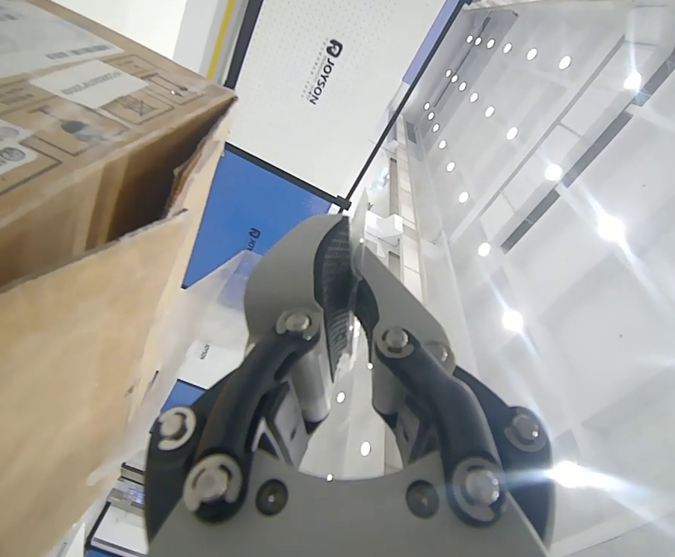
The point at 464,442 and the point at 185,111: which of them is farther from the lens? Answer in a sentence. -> Checking the point at 464,442 against the point at 185,111, the farther from the camera turns out to be the point at 185,111.
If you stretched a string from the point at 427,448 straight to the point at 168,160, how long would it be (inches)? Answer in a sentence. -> The vector from the point at 427,448 to the point at 168,160 has a length of 7.1 inches.
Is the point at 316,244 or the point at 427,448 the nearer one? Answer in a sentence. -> Comparing the point at 316,244 and the point at 427,448, the smaller distance from the camera belongs to the point at 427,448.
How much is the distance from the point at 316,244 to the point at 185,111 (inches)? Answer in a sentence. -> The point at 316,244 and the point at 185,111 are 5.2 inches apart.
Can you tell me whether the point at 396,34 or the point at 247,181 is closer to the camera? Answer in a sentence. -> Between the point at 396,34 and the point at 247,181, the one that comes first in depth is the point at 396,34.
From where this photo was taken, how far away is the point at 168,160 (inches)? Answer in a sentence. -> From the viewpoint of this photo, the point at 168,160 is 7.2 inches away.
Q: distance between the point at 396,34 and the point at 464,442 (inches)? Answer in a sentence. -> The real-world distance between the point at 396,34 and the point at 464,442 is approximately 92.9 inches.
